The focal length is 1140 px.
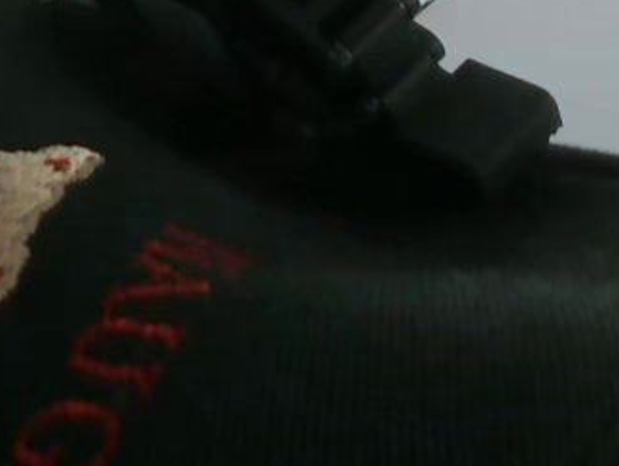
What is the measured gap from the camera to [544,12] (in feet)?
2.760

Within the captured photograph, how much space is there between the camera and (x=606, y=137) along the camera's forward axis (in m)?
0.811

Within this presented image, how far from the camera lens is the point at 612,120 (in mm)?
809

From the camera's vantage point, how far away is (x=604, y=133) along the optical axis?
81.1 cm

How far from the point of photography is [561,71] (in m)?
0.826

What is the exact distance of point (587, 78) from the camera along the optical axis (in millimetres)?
819

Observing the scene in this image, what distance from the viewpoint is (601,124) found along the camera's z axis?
81.1cm

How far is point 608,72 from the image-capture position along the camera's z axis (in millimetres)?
814
